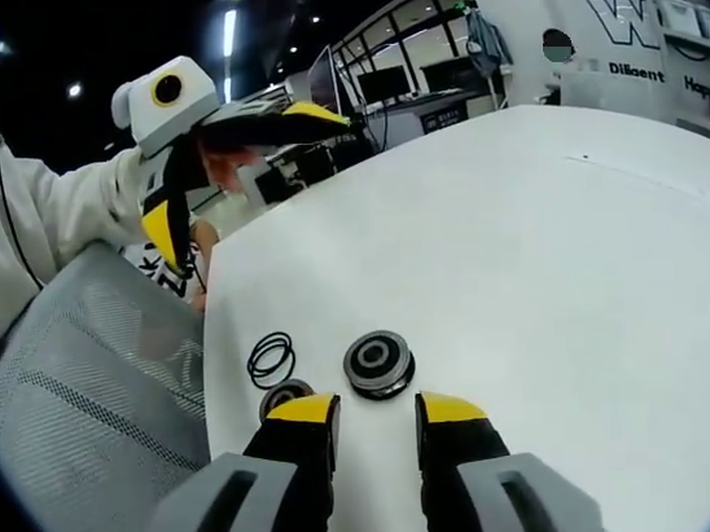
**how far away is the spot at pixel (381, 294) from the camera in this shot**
Roughly 9.2 in

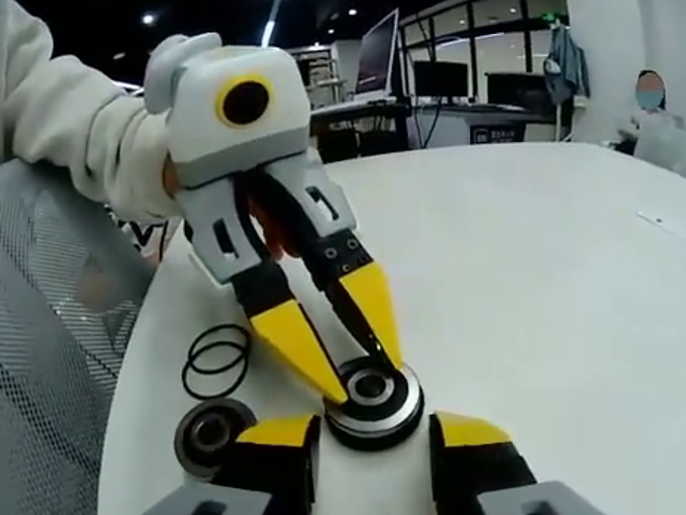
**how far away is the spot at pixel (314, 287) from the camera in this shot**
Roughly 9.0 in

